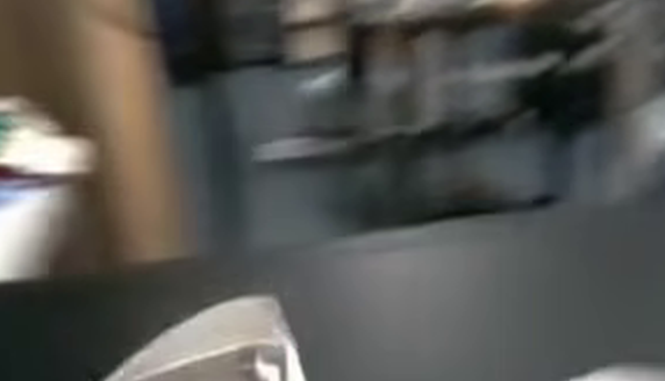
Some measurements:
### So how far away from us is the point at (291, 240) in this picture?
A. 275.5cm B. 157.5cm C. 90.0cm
A

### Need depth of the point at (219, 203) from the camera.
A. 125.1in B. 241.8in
A

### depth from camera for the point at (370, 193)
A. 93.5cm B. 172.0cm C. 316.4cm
C

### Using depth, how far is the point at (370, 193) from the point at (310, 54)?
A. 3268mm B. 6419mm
A

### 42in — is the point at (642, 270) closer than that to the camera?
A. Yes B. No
A

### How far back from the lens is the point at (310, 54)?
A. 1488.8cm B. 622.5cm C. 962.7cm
B

